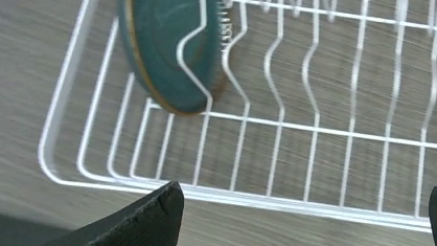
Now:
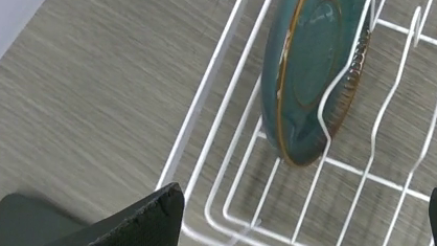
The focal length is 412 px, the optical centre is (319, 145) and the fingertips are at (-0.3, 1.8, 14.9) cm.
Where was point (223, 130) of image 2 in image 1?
[104, 108]
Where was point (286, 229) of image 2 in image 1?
[186, 179]
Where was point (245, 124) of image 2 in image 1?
[129, 101]
